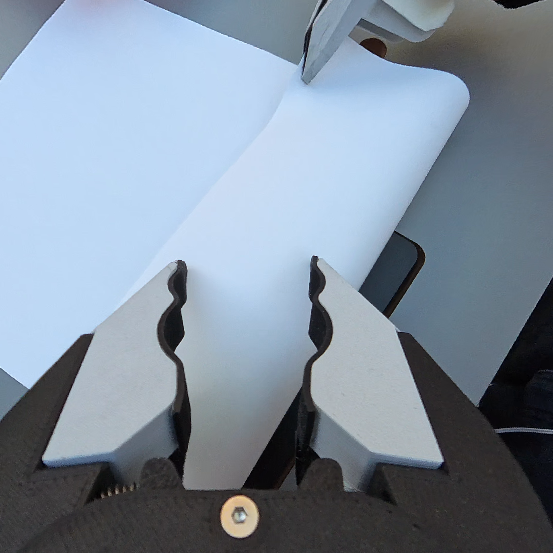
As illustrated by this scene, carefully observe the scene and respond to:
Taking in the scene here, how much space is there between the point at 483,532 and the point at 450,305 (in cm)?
16.1

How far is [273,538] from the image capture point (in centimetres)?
4.6

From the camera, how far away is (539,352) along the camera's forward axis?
303mm

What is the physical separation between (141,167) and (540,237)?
0.840 feet

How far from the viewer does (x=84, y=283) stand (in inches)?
8.00

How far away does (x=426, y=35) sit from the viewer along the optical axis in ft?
0.636

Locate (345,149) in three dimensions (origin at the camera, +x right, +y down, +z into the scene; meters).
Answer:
(0.039, -0.074, 0.197)

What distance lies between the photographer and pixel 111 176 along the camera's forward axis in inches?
8.73

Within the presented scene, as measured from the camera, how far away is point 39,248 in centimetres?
21.0

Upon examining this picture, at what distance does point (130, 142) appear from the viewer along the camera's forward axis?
0.228 m

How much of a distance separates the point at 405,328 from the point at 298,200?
0.097m

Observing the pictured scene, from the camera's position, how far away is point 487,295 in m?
0.198

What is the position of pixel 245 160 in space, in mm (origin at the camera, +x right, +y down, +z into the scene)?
(-21, -73, 205)

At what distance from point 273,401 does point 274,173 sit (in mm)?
130

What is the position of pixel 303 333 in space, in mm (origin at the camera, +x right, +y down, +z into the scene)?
(13, 30, 169)

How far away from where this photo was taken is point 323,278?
12.0 centimetres
